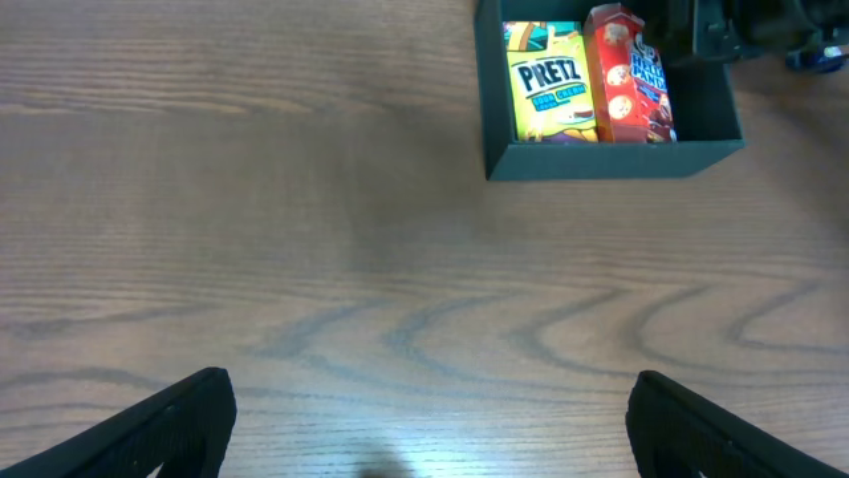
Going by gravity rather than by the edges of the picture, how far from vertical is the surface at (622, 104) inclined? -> Around 84 deg.
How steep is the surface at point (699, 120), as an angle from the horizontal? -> Around 88 deg.
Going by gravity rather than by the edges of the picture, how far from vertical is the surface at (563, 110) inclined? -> Around 89 deg.
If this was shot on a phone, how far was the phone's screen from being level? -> Around 14 deg.
